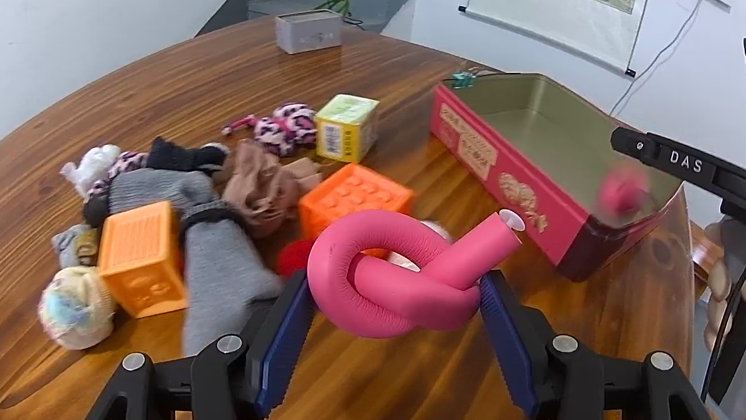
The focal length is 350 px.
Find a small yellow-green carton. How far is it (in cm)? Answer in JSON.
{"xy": [347, 127], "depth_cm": 30.5}
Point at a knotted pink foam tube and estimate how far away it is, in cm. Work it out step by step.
Pixel: (392, 281)
Opposite edges: (307, 274), (485, 274)
Size in the image = 485 - 307 = 178 px
Real size ~ 5.8 cm
Distance from the camera = focal length * real size / size in the image = 350 * 5.8 / 178 = 11.4 cm
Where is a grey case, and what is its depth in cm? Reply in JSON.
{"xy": [308, 32], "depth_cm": 54.9}
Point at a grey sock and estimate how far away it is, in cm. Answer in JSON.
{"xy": [213, 264], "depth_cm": 17.0}
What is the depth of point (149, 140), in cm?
33.6
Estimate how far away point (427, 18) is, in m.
1.525
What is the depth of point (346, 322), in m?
0.105
